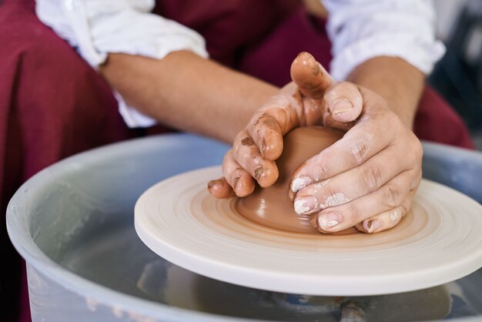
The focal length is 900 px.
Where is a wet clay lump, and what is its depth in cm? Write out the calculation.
Position in the image: (277, 194)
Opposite edges: (265, 225), (319, 126)
Size in the image = sqrt((319 - 265)^2 + (225 - 126)^2) = 113 px
True size: about 10.5 cm
Depth = focal length * true size / size in the image = 900 * 10.5 / 113 = 83.6 cm
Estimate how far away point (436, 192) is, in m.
0.949
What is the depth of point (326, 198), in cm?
78.5
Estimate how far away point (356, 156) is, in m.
0.801
